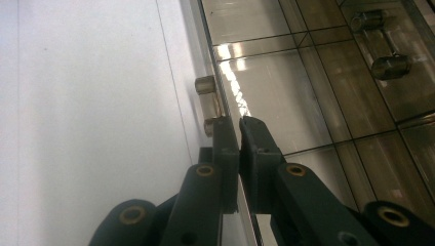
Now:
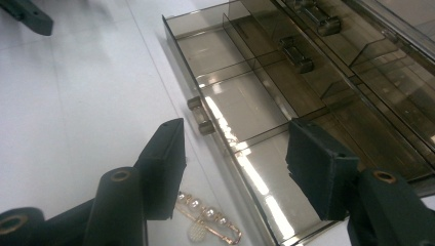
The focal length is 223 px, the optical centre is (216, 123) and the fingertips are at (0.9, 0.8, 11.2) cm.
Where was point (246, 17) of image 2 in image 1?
out of view
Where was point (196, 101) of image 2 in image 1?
[209, 84]
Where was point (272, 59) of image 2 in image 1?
[330, 38]
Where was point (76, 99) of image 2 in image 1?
[40, 44]
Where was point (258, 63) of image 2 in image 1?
[308, 39]
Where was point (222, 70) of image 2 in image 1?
[253, 41]
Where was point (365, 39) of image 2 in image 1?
out of view
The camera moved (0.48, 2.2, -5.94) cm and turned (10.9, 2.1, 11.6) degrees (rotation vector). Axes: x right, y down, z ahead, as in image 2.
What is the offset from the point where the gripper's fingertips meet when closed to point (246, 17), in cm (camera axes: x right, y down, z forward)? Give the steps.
In image 1: out of view, so can't triangulate
Estimated depth ≈ 24.7 cm
Right of the camera = (x − centre x) × depth ÷ focal length = (246 − 216) × 24.7 ÷ 223 = 3.3 cm
Down from the camera = (y − centre y) × depth ÷ focal length = (17 − 123) × 24.7 ÷ 223 = -11.7 cm
Offset = (right, down, depth) − fingertips = (3.3, -11.7, 24.7) − (0.9, 0.8, 11.2) = (2.4, -12.5, 13.5) cm
Between the fingers? no
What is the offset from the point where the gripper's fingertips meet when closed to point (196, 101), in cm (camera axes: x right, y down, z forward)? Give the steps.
In image 1: (209, 84)
Lens distortion: small
Without the rotation = (209, 84) rotated by (-10.9, -2.1, -11.6) degrees = (198, 129)
Shift in y = 129 − 101 = 28 px
Pixels from centre = 129 − 123 = 6 px
Depth = (focal length × move down − pixels from centre × move ahead) ÷ shift = (223 × 2.2 − 6 × (-5.94)) ÷ 28 = (490.6 − (-35.64)) ÷ 28 = 526.24 ÷ 28 = 18.8 cm
Right of the camera = (x − centre x) × depth ÷ focal length = (196 − 216) × 18.8 ÷ 223 = -1.7 cm
Down from the camera = (y − centre y) × depth ÷ focal length = (101 − 123) × 18.8 ÷ 223 = -1.9 cm
Offset = (right, down, depth) − fingertips = (-1.7, -1.9, 18.8) − (0.9, 0.8, 11.2) = (-2.6, -2.7, 7.6) cm
Between the fingers? no
